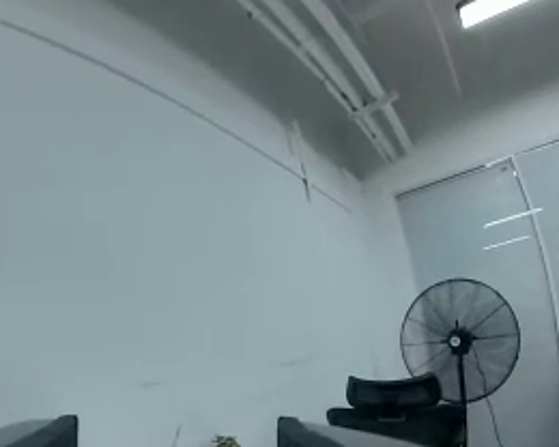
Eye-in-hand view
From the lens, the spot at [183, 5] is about 1.6 meters away.
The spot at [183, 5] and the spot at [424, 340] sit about 2.5 meters from each other.
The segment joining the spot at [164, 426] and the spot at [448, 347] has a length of 1.9 meters.
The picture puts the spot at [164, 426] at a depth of 0.8 meters.
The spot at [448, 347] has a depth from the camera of 2.0 meters.
